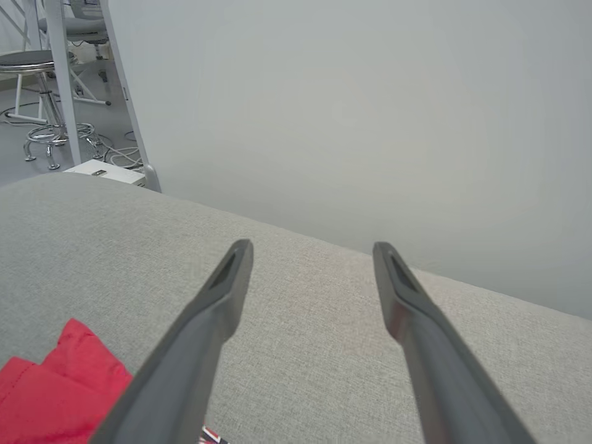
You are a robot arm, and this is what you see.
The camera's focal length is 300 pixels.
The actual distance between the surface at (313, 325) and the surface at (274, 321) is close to 43 mm.
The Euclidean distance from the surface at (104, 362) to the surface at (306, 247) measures 275 mm.
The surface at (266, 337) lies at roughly 312 mm from the camera.
